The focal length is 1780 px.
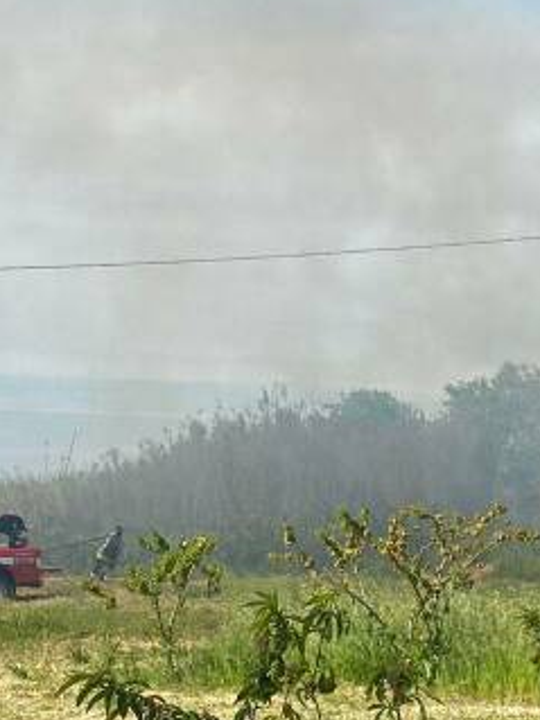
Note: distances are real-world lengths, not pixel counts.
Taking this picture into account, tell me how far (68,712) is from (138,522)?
31684 millimetres

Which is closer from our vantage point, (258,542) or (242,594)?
(242,594)

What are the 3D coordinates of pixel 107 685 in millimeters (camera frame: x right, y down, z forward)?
(-414, 829, 4522)

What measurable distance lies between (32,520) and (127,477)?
3211 millimetres

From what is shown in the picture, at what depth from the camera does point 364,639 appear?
1493 centimetres

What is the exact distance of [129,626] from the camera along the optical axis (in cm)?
2237

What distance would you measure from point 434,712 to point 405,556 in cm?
515

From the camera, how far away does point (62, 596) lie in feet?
106

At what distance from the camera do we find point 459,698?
47.2 ft

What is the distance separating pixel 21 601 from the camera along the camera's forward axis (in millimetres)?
29817

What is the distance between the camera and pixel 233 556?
41.8 m

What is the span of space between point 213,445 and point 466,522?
3826cm

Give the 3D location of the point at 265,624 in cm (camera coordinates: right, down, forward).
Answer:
(-1, 66, 444)

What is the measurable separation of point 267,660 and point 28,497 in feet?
139

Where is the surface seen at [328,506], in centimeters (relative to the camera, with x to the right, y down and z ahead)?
(152, 382, 4605)

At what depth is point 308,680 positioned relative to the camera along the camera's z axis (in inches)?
186

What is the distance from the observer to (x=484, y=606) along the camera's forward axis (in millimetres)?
17061

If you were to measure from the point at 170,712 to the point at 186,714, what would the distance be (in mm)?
42

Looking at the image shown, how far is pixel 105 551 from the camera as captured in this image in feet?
112
